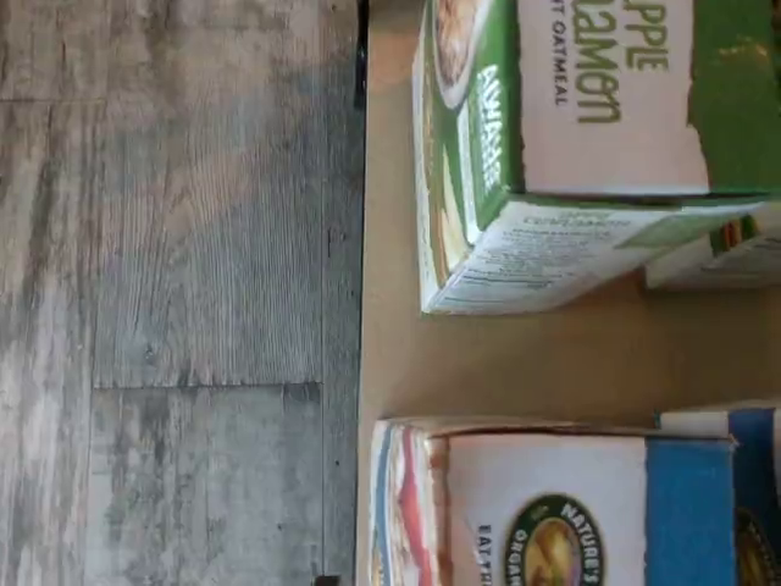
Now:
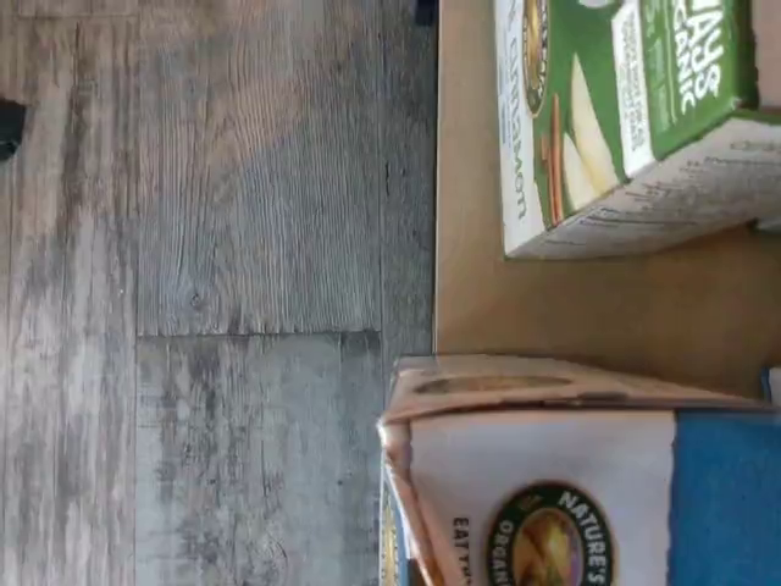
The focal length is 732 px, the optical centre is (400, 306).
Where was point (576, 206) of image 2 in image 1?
[450, 268]
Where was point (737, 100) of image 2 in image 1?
[508, 188]
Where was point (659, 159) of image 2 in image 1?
[482, 230]
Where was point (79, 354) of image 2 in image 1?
[39, 405]
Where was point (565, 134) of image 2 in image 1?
[442, 210]
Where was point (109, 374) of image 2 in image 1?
[65, 423]
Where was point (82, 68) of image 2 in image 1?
[53, 146]
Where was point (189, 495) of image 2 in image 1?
[136, 538]
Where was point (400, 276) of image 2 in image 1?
[340, 332]
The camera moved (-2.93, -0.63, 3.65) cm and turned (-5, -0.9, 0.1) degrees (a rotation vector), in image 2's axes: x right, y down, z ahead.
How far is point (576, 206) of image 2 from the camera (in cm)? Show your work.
Same point in image 1: (450, 268)
Lens distortion: small
Without the rotation = (450, 268) rotated by (5, 0.9, -0.1) degrees = (462, 203)
Disparity in x = 462 - 576 = -114 px
Pixels from centre = 462 - 400 = 62 px
Depth = (focal length * move right - pixels from centre * move ahead) / disparity = (732 * (-2.93) - 62 * 3.65) / (-114) = (-2144.76 - 226.3) / (-114) = -2371.06 / (-114) = 20.8 cm
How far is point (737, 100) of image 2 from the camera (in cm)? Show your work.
Same point in image 1: (508, 188)
Lens distortion: small
Without the rotation = (508, 188) rotated by (5, 0.9, -0.1) degrees = (522, 121)
Disparity in x = 522 - 737 = -215 px
Pixels from centre = 522 - 400 = 122 px
Depth = (focal length * move right - pixels from centre * move ahead) / disparity = (732 * (-2.93) - 122 * 3.65) / (-215) = (-2144.76 - 445.3) / (-215) = -2590.06 / (-215) = 12.0 cm
